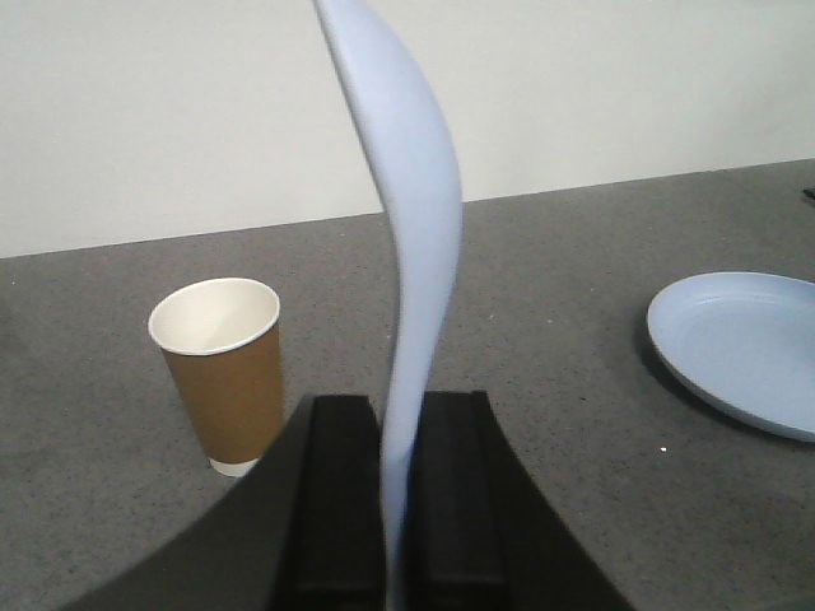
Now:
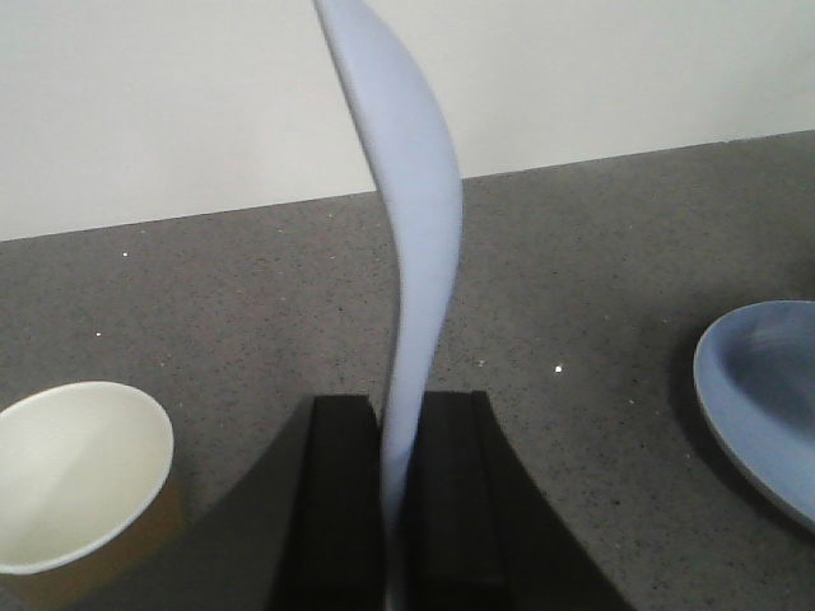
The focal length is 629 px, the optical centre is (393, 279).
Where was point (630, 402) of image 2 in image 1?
[602, 345]
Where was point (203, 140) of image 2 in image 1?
[283, 168]
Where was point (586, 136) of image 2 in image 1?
[588, 166]
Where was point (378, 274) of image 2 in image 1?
hidden
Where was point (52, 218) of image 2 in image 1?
[172, 227]
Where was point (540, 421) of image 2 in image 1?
[530, 356]
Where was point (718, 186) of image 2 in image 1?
[700, 203]
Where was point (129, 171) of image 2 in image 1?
[229, 192]
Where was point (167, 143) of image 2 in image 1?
[257, 170]
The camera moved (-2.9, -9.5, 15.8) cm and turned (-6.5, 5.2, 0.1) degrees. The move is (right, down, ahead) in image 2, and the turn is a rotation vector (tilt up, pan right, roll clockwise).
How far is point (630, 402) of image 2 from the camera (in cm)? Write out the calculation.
In image 1: (602, 345)
Lens distortion: small
Corrected for the turn = (602, 345) rotated by (6.5, -5.2, -0.1) degrees = (539, 272)
Parallax in y = 272 - 402 = -130 px
Pixels from centre = 272 - 279 = -7 px
Depth = (focal length · move down - pixels from centre · move ahead) / parallax = (629 · (-9.5) - (-7) · 15.8) / (-130) = (-5975.5 - (-110.6)) / (-130) = -5864.9 / (-130) = 45.1 cm
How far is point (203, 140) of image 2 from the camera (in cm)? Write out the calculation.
In image 1: (283, 168)
Lens distortion: small
Corrected for the turn = (283, 168) rotated by (6.5, -5.2, -0.1) degrees = (219, 90)
Parallax in y = 90 - 140 = -50 px
Pixels from centre = 90 - 279 = -189 px
Depth = (focal length · move down - pixels from centre · move ahead) / parallax = (629 · (-9.5) - (-189) · 15.8) / (-50) = (-5975.5 - (-2986.2)) / (-50) = -2989.3 / (-50) = 59.8 cm
